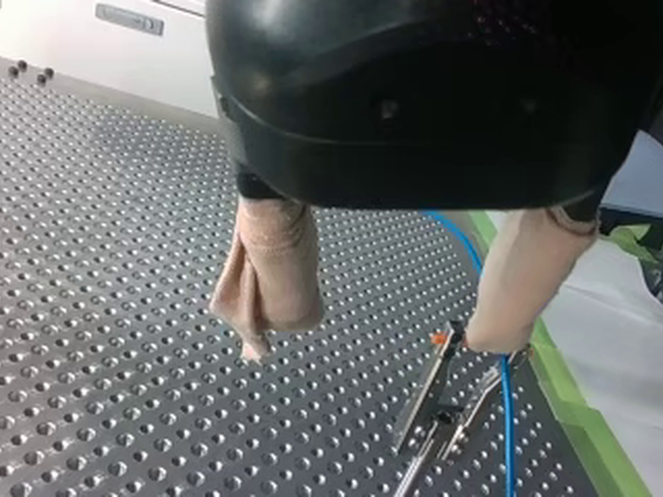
1. Work out how far pixel (560, 311) is from the camera's viewpoint. Use cm.
66.8
2. Pixel (382, 334) — depth (cm)?
51.4
3. Of pixel (85, 369) and pixel (5, 168), which sits deeper in the scene?
pixel (5, 168)
4. Say whether pixel (110, 195) sits closer to the lens than pixel (13, 293) does. True or false?
false
5. I'm wondering how far pixel (382, 334) is from pixel (110, 195). Use cm.
27.1
